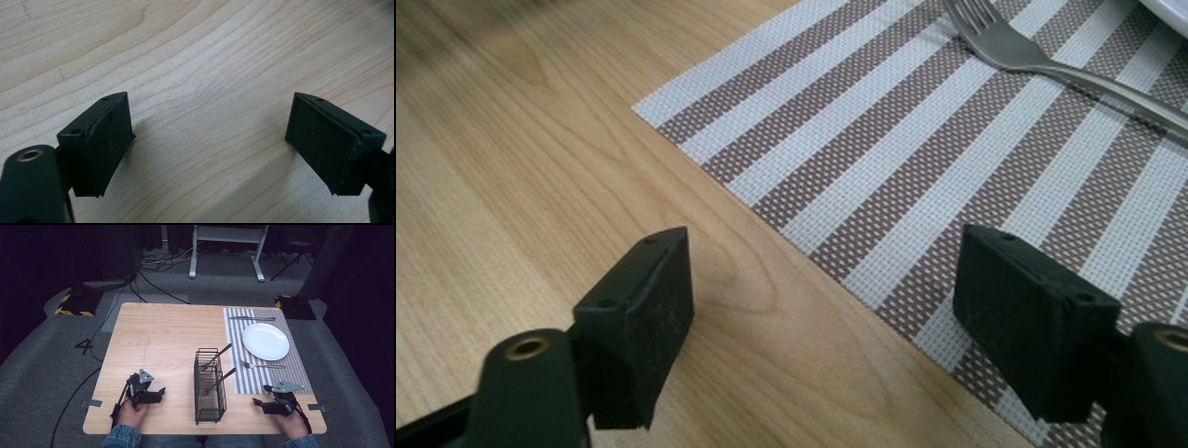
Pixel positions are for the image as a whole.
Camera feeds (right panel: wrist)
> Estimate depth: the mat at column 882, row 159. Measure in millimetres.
Roughly 128 millimetres.
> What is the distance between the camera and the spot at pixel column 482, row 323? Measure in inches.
4 inches.
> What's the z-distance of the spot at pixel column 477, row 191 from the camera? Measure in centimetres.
I'd say 12 centimetres.
